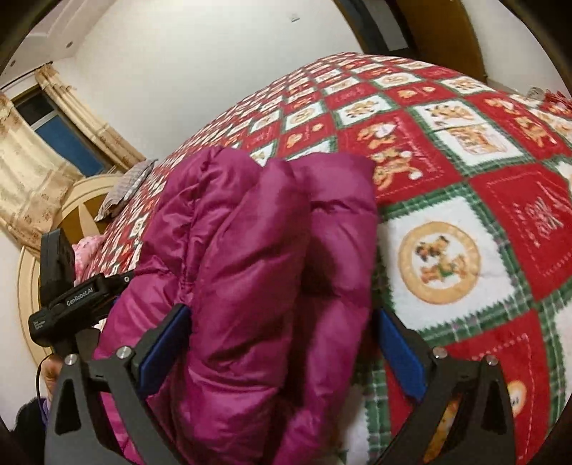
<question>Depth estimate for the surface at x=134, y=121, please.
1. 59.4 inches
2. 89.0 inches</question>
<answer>1</answer>
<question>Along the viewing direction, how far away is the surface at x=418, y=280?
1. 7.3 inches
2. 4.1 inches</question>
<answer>2</answer>
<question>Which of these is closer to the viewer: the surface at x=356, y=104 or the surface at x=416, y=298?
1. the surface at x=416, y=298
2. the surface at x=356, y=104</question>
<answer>1</answer>
